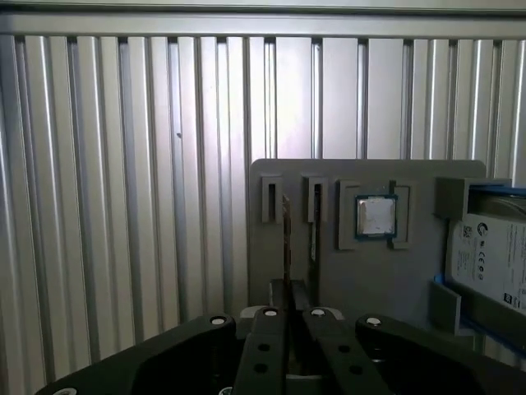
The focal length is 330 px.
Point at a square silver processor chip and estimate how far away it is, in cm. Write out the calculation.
Location: (375, 210)
Opposite edges: (376, 196), (376, 235)
Apparent size = 235 - 196 = 39 px
Actual size ≈ 3.2 cm
Depth = focal length · actual size / apparent size = 330 · 3.2 / 39 = 27.1 cm
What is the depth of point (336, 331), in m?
0.097
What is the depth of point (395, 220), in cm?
26.6
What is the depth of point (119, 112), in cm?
26.2
